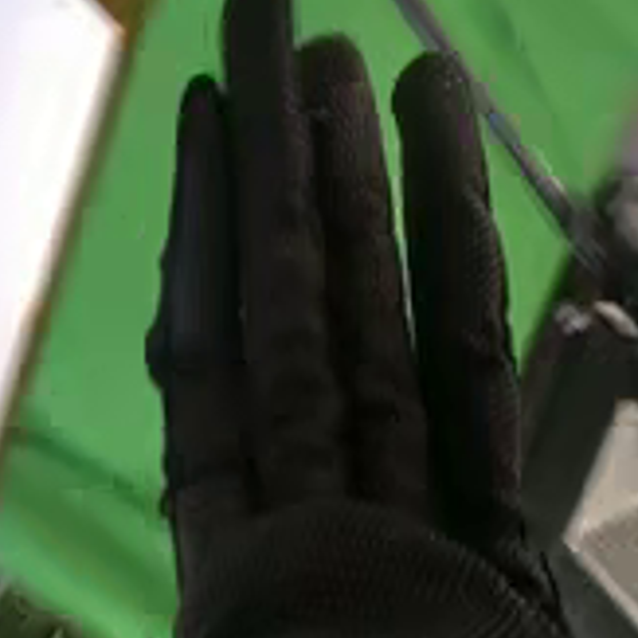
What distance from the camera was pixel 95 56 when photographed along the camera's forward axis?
1.097ft

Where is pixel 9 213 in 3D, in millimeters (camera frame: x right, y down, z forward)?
(-197, -38, 291)

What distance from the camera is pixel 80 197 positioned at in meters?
0.389

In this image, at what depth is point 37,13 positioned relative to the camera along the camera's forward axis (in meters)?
0.254

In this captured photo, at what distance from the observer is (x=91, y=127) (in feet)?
1.203

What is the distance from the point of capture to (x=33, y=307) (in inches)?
14.48

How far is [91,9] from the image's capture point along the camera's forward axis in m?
0.309

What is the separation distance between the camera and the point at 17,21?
240 mm

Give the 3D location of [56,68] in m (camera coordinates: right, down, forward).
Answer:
(-0.165, -0.089, 0.289)

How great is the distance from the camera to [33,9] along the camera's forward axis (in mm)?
249

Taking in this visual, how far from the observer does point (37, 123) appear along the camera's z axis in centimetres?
28.8
